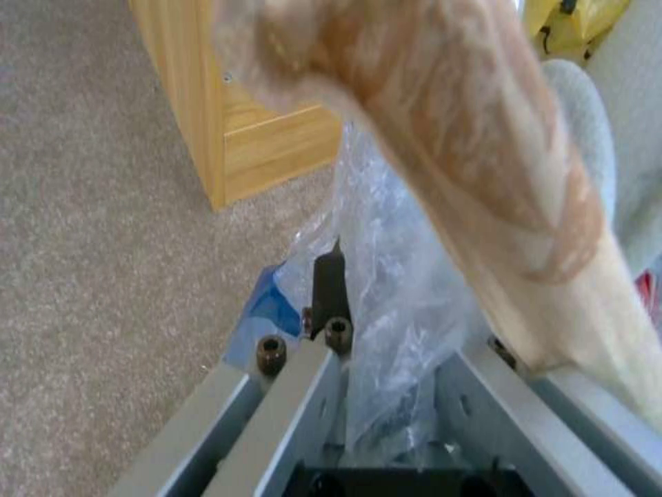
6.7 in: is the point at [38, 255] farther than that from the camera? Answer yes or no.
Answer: Yes.
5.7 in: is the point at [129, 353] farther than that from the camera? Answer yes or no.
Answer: Yes.
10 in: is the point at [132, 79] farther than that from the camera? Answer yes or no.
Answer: Yes.
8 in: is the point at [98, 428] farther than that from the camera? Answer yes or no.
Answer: Yes.
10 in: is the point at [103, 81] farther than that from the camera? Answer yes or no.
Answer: Yes.
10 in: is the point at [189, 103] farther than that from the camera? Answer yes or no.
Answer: Yes.
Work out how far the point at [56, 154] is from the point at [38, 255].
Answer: 4.7 in.
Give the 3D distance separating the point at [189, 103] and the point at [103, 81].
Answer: 8.3 in.
